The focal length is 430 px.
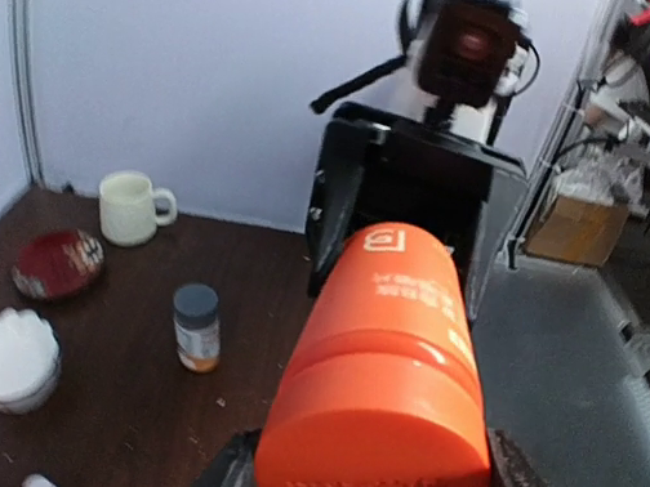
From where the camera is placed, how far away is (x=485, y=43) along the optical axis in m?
0.14

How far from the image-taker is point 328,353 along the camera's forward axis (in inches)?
3.57

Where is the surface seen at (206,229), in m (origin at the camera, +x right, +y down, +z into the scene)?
(-0.208, -0.023, 0.747)

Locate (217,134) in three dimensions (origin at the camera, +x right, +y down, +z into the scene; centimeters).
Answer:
(-19.6, -19.4, 75.0)

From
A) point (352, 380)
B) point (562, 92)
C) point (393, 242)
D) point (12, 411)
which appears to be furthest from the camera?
point (562, 92)

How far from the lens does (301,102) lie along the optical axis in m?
0.70

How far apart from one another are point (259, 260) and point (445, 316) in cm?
62.0

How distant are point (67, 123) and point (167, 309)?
18.65 inches

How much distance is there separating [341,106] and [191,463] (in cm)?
40.8

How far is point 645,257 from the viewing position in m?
2.51

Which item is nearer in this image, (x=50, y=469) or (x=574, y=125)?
(x=50, y=469)

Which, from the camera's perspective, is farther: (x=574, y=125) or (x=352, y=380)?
(x=574, y=125)

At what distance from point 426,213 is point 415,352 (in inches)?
5.48

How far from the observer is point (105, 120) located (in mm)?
745

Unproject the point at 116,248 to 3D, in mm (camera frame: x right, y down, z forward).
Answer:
(-349, 9, 672)

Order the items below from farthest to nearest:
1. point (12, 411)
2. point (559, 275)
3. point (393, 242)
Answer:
point (559, 275)
point (12, 411)
point (393, 242)

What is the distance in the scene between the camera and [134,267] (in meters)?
0.64

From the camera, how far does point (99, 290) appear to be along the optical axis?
0.59 m

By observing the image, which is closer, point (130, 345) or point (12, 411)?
point (12, 411)

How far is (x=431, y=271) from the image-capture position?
0.402ft

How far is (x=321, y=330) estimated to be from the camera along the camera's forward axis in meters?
0.10

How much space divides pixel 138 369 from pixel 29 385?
5.81 inches

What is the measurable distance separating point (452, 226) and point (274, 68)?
0.56 m
